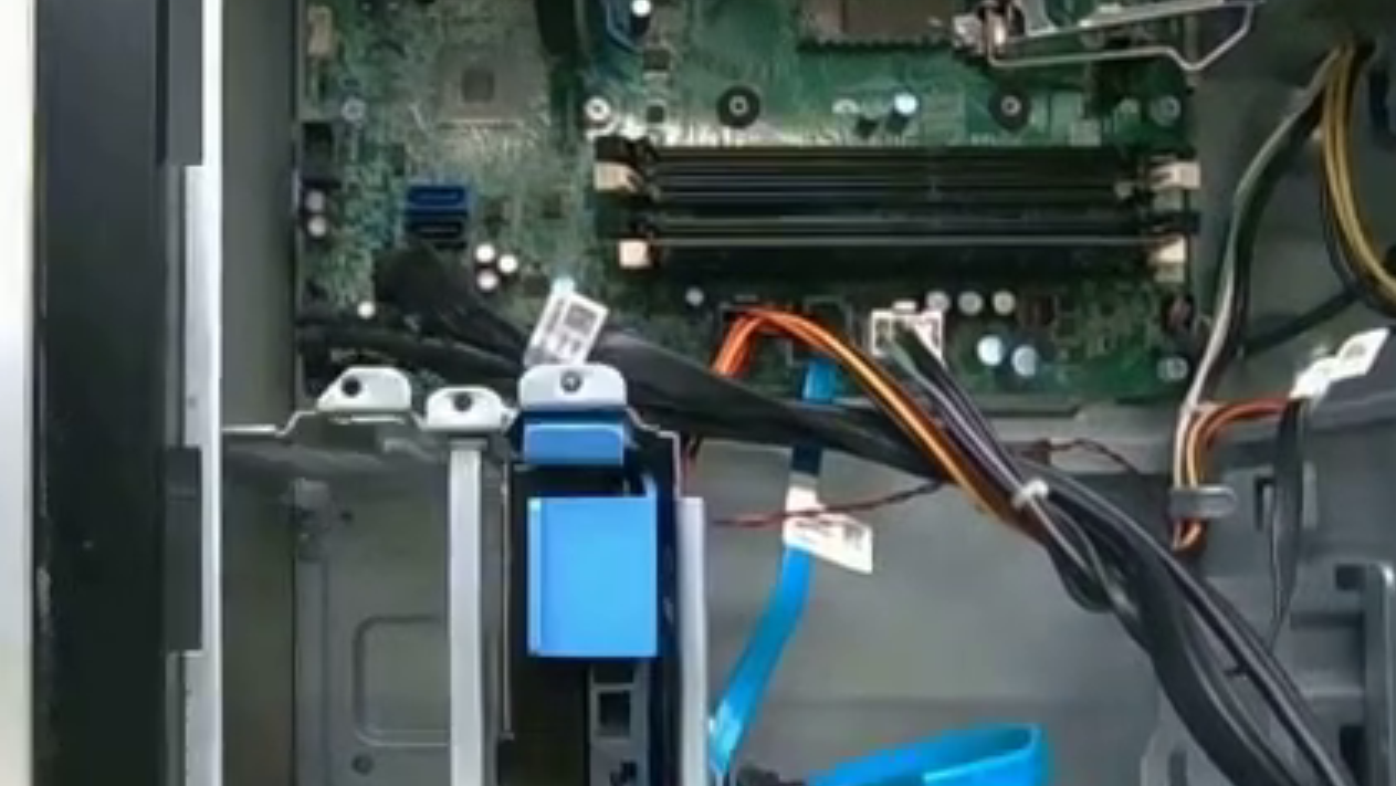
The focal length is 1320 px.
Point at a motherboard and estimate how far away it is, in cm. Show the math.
Pixel: (724, 1)
Endpoints: (305, 39), (1187, 48)
Span in pixels = √((1187 - 305)² + (48 - 39)²) = 882 px
Real span ≈ 23.6 cm
Depth = focal length · real span / span in pixels = 1320 · 23.6 / 882 = 35.3 cm
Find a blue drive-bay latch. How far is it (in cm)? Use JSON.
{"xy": [966, 774], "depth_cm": 18.4}
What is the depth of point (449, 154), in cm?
35.9
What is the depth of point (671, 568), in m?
0.226
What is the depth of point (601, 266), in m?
0.358
